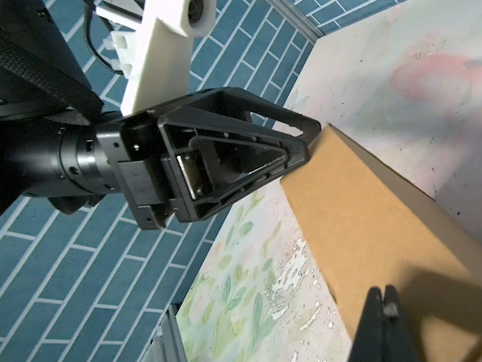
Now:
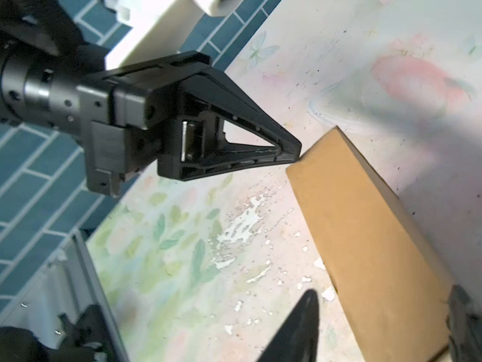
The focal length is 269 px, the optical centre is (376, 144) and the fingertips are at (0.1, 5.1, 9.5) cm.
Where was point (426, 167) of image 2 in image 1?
[462, 158]
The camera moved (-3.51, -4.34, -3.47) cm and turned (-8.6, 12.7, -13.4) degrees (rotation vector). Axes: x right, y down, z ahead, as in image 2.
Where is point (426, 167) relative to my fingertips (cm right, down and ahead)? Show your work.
Same point in image 1: (462, 158)
Lens distortion: small
With the camera's turn undone = (462, 158) rotated by (8.6, -12.7, 13.4) degrees = (399, 130)
Parallax in y = 130 − 167 = -37 px
Pixels from centre = 130 − 144 = -14 px
Depth = (focal length × move down − pixels from centre × move ahead) / parallax = (269 × (-4.34) − (-14) × (-3.47)) / (-37) = (-1167.46 − 48.58) / (-37) = -1216.04 / (-37) = 32.9 cm
Right of the camera ≈ 6.2 cm
Down from the camera ≈ 2.6 cm
Offset = (right, down, depth) − fingertips = (6.2, 2.6, 32.9) − (0.1, 5.1, 9.5) = (6.1, -2.5, 23.4) cm
Between the fingers? no
